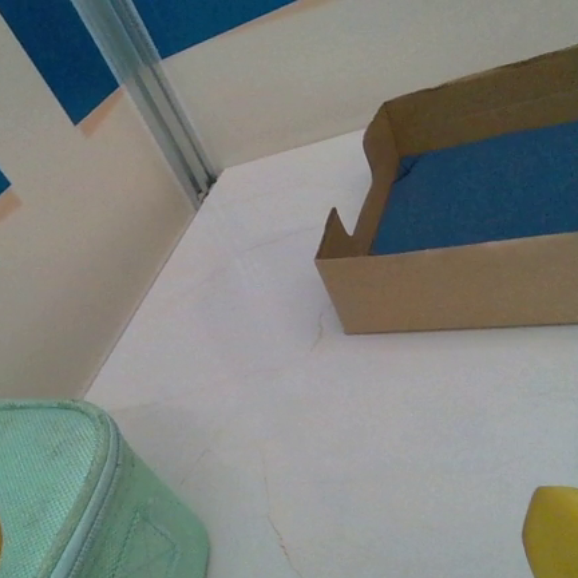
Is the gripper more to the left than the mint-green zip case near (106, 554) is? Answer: nope
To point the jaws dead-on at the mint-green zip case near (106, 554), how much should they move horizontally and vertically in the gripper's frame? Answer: left by 5.4 centimeters; down by 8.5 centimeters
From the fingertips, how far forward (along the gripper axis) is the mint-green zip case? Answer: 6.3 centimeters
